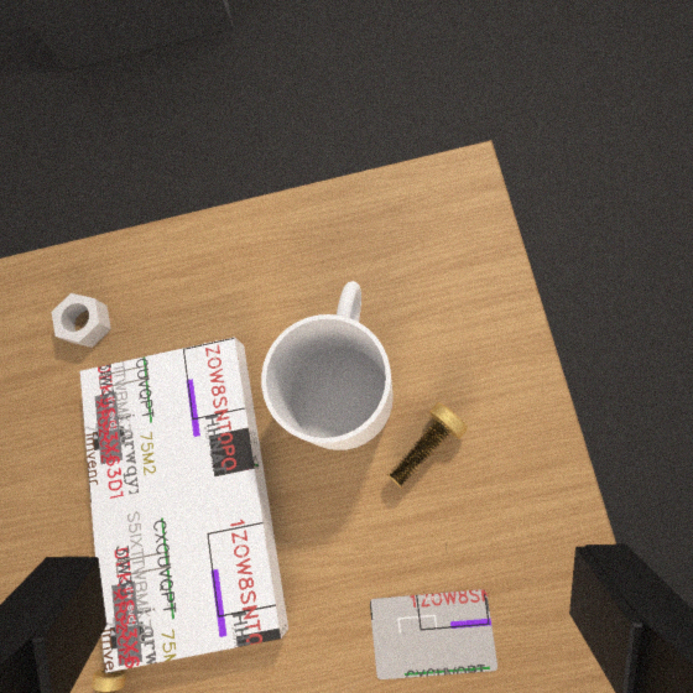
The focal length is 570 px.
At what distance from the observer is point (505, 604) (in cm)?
41.3

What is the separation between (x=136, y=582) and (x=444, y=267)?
0.34m

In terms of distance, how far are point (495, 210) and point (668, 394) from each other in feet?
3.07

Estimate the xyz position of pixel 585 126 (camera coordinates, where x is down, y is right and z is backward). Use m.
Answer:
(-0.526, 0.573, -1.362)

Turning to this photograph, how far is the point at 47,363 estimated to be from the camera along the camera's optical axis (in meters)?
0.49

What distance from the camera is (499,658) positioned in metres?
0.41

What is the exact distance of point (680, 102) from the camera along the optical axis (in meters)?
1.35

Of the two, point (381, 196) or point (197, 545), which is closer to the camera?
point (197, 545)

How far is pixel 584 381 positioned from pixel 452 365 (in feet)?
2.90

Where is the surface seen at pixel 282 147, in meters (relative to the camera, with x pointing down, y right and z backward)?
(-0.499, -0.160, -1.429)

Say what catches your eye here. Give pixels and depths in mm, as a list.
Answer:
- nut (69, 316): 488 mm
- card (432, 634): 412 mm
- mug (329, 378): 459 mm
- bolt (430, 442): 424 mm
- box (180, 506): 422 mm

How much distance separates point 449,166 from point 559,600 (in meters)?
0.36

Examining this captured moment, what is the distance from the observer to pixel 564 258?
129.3 centimetres

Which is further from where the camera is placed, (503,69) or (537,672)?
(503,69)

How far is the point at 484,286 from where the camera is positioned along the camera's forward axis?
46.9cm

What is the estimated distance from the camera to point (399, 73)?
1445 mm

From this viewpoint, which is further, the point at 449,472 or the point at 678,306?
the point at 678,306

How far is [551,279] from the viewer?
4.216 ft
